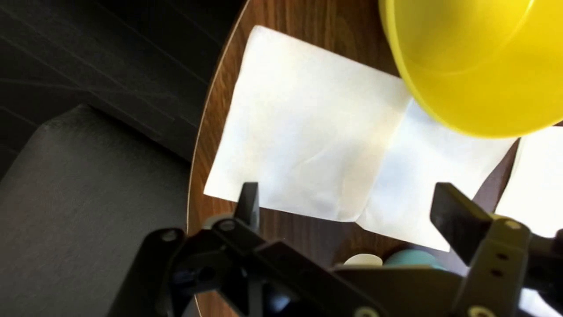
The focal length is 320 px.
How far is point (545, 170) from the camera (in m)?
0.306
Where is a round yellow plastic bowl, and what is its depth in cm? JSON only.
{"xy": [477, 47], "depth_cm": 23.2}
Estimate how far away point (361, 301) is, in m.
0.072
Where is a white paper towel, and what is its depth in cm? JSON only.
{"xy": [317, 112], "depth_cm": 22.8}
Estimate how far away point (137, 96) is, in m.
1.162
